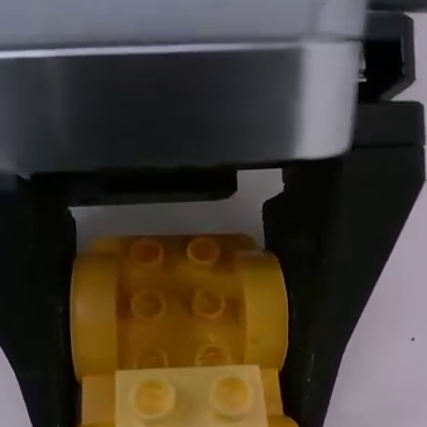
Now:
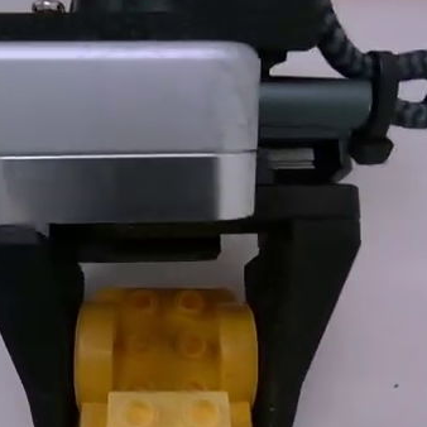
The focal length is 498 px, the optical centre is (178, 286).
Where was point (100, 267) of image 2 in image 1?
[92, 211]
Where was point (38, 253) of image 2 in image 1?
[17, 199]
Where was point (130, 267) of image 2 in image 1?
[124, 206]
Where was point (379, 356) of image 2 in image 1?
[407, 305]
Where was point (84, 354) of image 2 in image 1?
[78, 316]
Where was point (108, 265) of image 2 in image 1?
[101, 209]
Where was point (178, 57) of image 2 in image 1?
moved
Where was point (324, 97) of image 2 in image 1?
moved
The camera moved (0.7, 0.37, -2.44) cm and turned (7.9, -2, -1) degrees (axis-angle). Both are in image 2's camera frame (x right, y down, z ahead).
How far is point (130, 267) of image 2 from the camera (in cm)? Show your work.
Match in image 1: (124, 206)
Lens distortion: small
With the camera's turn undone = (124, 206) rotated by (-7.9, 2, 1) degrees = (143, 275)
Shift in x = 143 - 130 = 13 px
Pixels from centre = 143 - 178 = -35 px
Depth = (focal length * move right - pixels from centre * move ahead) / shift = (498 * 0.7 - (-35) * (-2.44)) / 13 = (348.6 - 85.4) / 13 = 263.2 / 13 = 20.2 cm
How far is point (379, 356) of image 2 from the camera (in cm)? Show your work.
Match in image 1: (407, 305)
Lens distortion: small
With the camera's turn undone = (407, 305) rotated by (-7.9, 2, 1) degrees = (431, 380)
Shift in x = 431 - 379 = 52 px
Pixels from centre = 431 - 178 = 253 px
Depth = (focal length * move right - pixels from centre * move ahead) / shift = (498 * 0.7 - 253 * (-2.44)) / 52 = (348.6 - (-617.32)) / 52 = 965.92 / 52 = 18.6 cm
